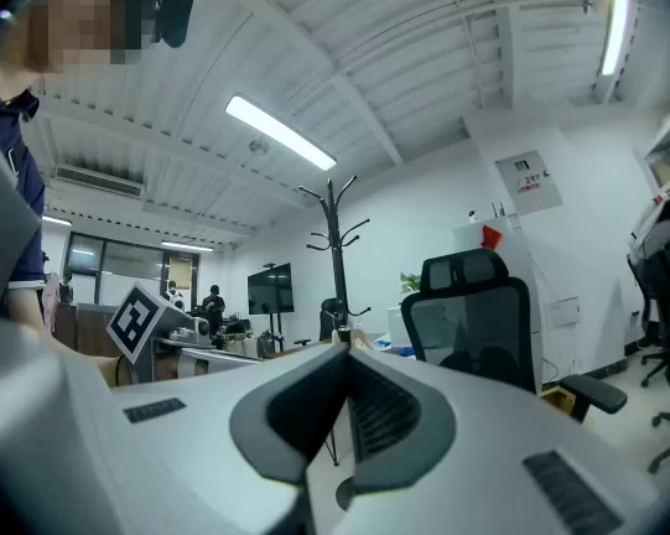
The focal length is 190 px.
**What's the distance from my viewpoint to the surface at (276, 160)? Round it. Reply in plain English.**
The range from the camera to the surface at (276, 160) is 7 feet.

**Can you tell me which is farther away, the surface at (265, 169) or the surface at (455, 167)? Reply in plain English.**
In terms of distance to the camera, between the surface at (265, 169) and the surface at (455, 167) the larger belongs to the surface at (265, 169).

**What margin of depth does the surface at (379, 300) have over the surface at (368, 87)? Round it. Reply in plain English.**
The depth of the surface at (379, 300) minus the depth of the surface at (368, 87) comes out to 3 feet.

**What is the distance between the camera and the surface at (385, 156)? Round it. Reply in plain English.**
From the viewpoint of this photo, the surface at (385, 156) is 7 feet away.

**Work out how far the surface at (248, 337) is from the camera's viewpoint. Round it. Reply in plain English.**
The surface at (248, 337) sits 11 feet from the camera.

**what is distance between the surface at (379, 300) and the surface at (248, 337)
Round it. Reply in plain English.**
The estimated distance from the surface at (248, 337) to the surface at (379, 300) is 9 feet.

